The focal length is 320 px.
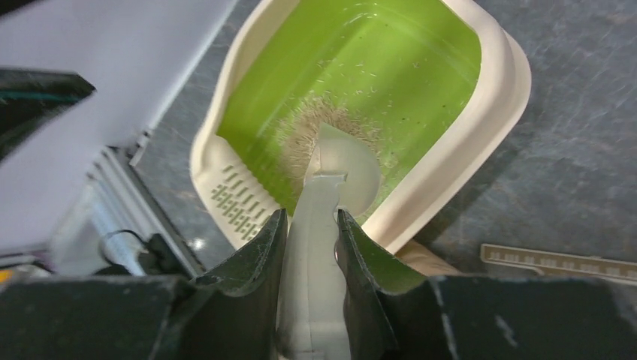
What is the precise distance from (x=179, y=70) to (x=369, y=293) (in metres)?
0.61

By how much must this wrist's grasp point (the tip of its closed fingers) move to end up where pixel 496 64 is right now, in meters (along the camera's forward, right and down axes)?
(0.080, 0.130, -0.101)

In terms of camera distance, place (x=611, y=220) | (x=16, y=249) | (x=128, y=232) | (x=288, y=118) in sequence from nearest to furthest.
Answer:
(x=611, y=220)
(x=288, y=118)
(x=128, y=232)
(x=16, y=249)

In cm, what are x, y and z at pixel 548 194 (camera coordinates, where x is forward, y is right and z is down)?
(34.1, 24.6, 1.5)

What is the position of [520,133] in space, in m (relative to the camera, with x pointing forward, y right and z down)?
(0.353, 0.224, -0.052)

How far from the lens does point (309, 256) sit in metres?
0.13

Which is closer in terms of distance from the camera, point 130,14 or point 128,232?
point 130,14

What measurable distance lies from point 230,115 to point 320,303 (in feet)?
1.12

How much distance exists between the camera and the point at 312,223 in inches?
5.73

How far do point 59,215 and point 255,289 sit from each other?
2.647 feet

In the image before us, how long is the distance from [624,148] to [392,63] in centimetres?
25.6

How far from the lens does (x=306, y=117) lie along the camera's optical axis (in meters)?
0.45

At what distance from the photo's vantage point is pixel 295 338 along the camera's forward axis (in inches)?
4.04

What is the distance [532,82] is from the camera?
1.148 feet

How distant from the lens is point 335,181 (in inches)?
7.08

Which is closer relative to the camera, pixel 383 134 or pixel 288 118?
pixel 383 134

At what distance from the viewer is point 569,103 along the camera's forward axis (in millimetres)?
337

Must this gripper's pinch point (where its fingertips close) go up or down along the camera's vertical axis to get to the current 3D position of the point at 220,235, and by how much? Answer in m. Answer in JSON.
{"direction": "down", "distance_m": 0.070}

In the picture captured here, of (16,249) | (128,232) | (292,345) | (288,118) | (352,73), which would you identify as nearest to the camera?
(292,345)

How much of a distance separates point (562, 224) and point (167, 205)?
1.853ft

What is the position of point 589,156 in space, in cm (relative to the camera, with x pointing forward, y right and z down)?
(32.8, 27.9, -2.5)

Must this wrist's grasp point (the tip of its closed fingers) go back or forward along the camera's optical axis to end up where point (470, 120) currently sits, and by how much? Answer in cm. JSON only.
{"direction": "forward", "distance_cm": 9.6}

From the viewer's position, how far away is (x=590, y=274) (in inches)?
12.44

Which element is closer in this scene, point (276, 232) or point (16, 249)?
point (276, 232)

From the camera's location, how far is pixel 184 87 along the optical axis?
0.56 m

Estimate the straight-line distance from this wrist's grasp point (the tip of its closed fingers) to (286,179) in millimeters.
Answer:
315

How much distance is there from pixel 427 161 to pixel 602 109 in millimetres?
223
